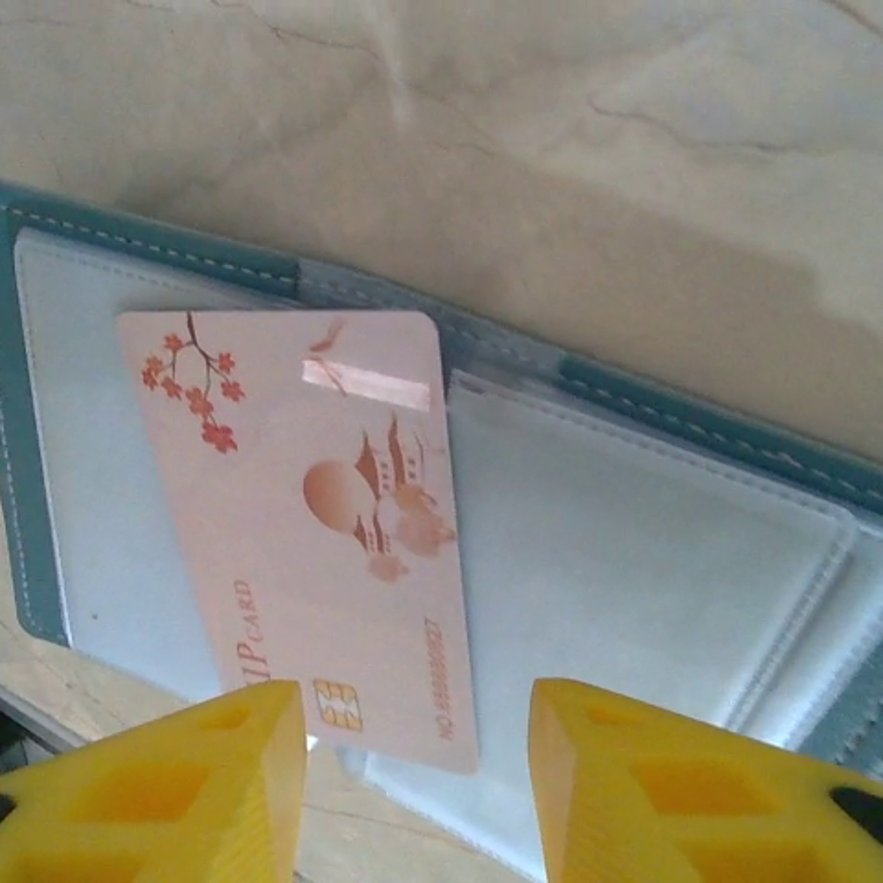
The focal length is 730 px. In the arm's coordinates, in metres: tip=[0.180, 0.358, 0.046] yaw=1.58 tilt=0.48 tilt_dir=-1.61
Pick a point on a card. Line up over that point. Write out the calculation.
Card: pixel (295, 424)
Spot straight below the gripper: (487, 609)
Gap right in the image ≈ -0.030 m
Gap up in the image ≈ 0.028 m
Image right, in the arm's axes = (cos(yaw), sin(yaw)) = (cos(1.58), sin(1.58)) = (-0.009, 1.000)
Image up, in the arm's axes = (-sin(yaw), cos(yaw)) = (-1.000, -0.009)
Move = gap right * image right + gap up * image up = -0.030 * (-0.009, 1.000) + 0.028 * (-1.000, -0.009) = (-0.028, -0.030) m
Target = tip + move = (0.180, 0.358) + (-0.028, -0.030) = (0.152, 0.328) m
Distance to move = sqrt((-0.028)^2 + (-0.030)^2) = 0.041 m
Lined up already (within 0.02 m)? 0.041 >= 0.02, so no
